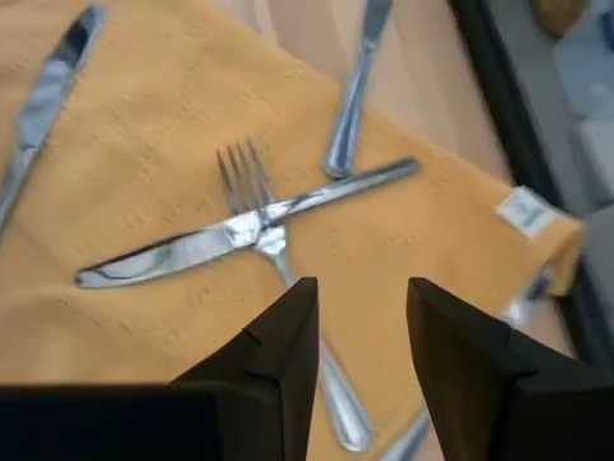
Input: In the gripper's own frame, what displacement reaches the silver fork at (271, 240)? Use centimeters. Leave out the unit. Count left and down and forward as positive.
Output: [4.4, 4.0, 14.2]
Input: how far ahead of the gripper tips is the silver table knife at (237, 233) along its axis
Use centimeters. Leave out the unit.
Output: 14.0
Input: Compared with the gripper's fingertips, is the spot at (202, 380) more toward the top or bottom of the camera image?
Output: bottom
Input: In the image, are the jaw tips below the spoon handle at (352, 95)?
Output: yes
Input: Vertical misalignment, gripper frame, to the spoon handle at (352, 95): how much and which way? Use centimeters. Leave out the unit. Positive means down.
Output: -4.2
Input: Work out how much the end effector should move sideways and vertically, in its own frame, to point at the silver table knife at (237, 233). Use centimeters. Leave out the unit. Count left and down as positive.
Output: [6.5, 3.5]
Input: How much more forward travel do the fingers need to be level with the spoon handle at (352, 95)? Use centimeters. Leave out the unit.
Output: 21.2
